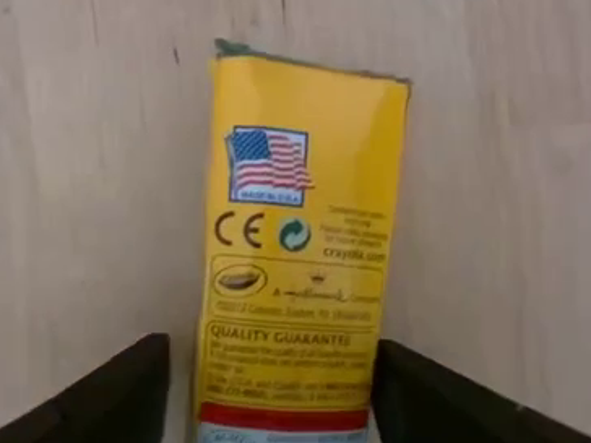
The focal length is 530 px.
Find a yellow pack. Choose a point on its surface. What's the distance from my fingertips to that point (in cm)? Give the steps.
Where the fingertips would meet: at (268, 358), depth ≈ 11.0 cm
Yellow pack: at (299, 262), depth ≈ 9.5 cm
Forward = object depth - fingertip depth = 9.5 - 11.0 = -1.5 cm
Right of the fingertips ≈ 0.4 cm
Down from the fingertips ≈ -2.0 cm
Straight-line distance = sqrt(forward^2 + right^2 + down^2) = sqrt((-1.5)^2 + 0.4^2 + (-2.0)^2) = 2.5 cm
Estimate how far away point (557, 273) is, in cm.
10.5
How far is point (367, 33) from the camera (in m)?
0.11
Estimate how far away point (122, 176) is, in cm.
11.2
